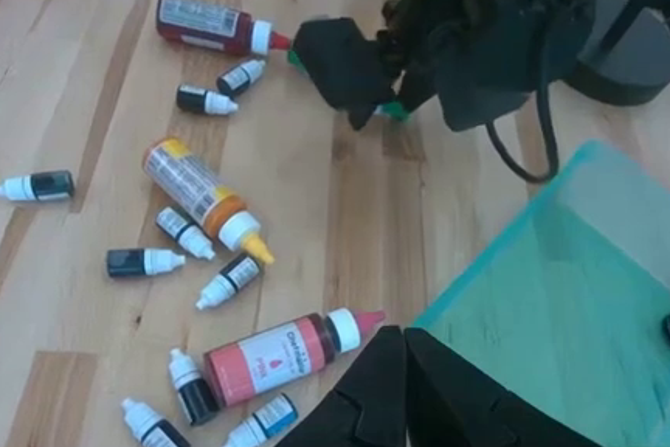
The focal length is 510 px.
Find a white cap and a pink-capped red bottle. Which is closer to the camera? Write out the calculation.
White cap: pixel (343, 318), depth: about 32.8 cm
Pink-capped red bottle: pixel (194, 22), depth: about 42.7 cm
Comparison: 32.8 < 42.7
Closer to the camera: white cap
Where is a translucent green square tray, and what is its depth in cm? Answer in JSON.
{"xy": [608, 253], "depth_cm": 42.9}
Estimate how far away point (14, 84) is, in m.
0.398
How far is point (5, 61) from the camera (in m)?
0.407
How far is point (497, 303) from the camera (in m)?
0.387
